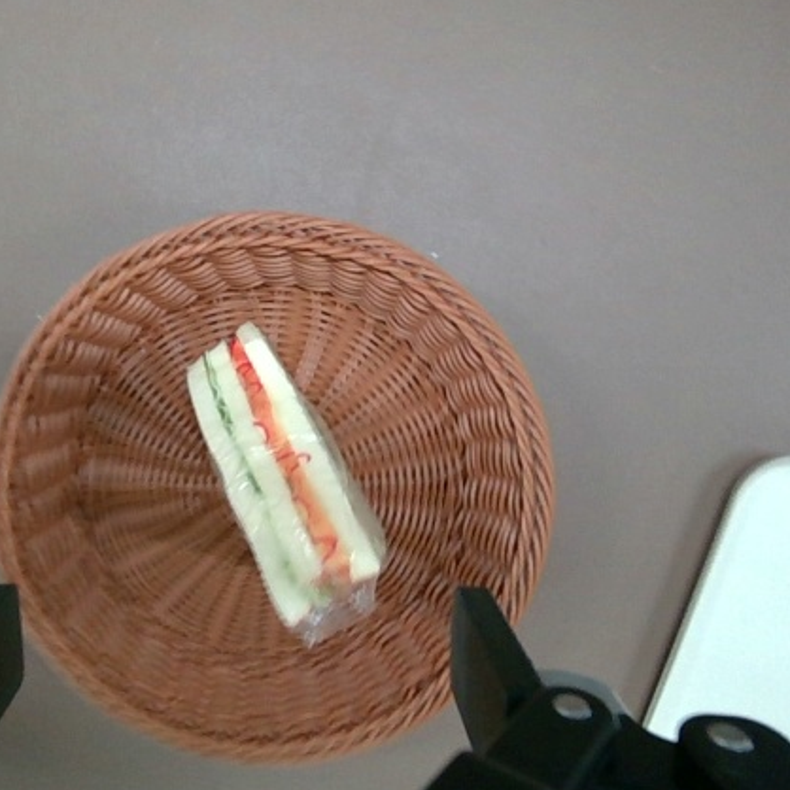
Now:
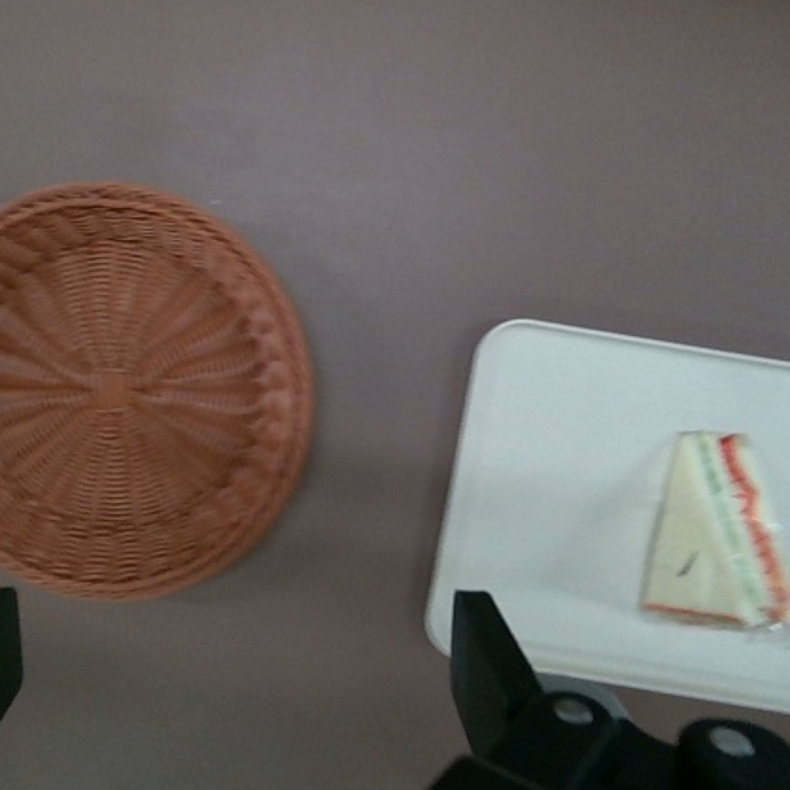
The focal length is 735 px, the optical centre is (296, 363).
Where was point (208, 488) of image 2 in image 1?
[372, 620]
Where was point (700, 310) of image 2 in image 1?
out of view
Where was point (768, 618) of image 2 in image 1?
out of view
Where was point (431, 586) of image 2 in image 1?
hidden
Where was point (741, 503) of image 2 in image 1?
out of view
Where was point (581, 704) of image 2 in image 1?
on the gripper
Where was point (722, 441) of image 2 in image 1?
out of view
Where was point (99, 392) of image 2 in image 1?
hidden
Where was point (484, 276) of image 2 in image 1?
[755, 396]
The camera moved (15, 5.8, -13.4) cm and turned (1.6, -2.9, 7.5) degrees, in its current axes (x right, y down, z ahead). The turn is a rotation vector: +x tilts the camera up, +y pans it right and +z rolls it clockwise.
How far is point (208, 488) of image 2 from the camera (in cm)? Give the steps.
In image 1: (372, 620)
Lens distortion: small
Without the rotation = (372, 620) rotated by (-1.6, 2.9, -7.5) degrees = (446, 630)
Disparity in x = 446 - 208 = 238 px
Pixels from centre = 446 - 296 = 150 px
Depth = (focal length * move right - pixels from centre * move ahead) / disparity = (735 * 15 - 150 * (-13.4)) / 238 = (11025 - (-2010)) / 238 = 13035 / 238 = 54.8 cm
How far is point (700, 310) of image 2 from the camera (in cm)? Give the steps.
In image 1: out of view, so can't triangulate
Depth ≈ 54.3 cm
